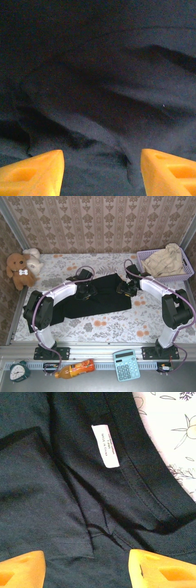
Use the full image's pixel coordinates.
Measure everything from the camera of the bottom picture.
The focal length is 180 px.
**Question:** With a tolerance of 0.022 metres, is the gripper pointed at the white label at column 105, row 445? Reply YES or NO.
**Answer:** NO

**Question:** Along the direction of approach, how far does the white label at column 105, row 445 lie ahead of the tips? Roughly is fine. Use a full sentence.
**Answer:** Along the gripper's pointing direction, the white label at column 105, row 445 lies ahead of the fingertips by 6 centimetres.

